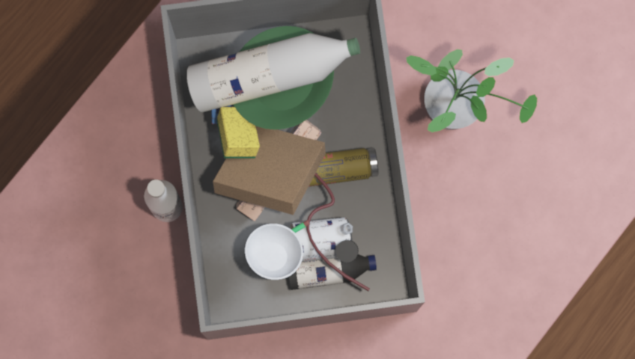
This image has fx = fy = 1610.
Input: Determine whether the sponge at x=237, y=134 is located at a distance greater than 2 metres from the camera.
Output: Yes.
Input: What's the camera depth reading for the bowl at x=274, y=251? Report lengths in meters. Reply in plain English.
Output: The z-distance from the camera to the bowl at x=274, y=251 is 2.96 metres.
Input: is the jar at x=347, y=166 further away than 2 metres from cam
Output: Yes.
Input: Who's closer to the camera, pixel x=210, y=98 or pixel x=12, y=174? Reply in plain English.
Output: In the depth comparison of pixel x=210, y=98 and pixel x=12, y=174, the closer one is pixel x=210, y=98.
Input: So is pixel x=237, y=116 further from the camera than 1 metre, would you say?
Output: Yes.
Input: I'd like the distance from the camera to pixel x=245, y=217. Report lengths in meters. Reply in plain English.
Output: The z-distance from the camera to pixel x=245, y=217 is 3.10 metres.
